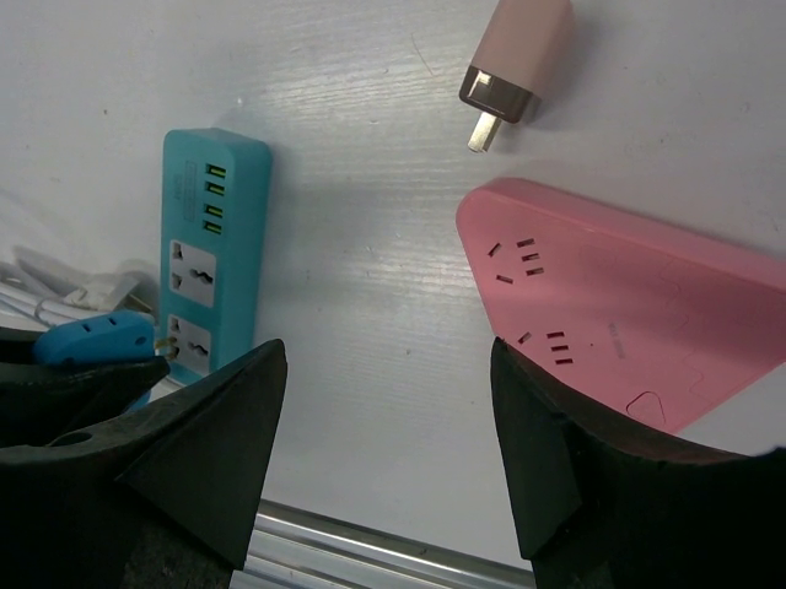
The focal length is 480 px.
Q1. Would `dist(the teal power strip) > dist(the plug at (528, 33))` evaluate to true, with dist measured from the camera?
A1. yes

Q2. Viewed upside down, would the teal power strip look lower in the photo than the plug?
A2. no

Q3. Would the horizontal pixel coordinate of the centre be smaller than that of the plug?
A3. yes

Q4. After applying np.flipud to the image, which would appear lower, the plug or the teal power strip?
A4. the plug

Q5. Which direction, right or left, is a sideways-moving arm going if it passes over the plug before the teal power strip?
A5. left

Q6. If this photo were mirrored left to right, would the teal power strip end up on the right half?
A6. yes

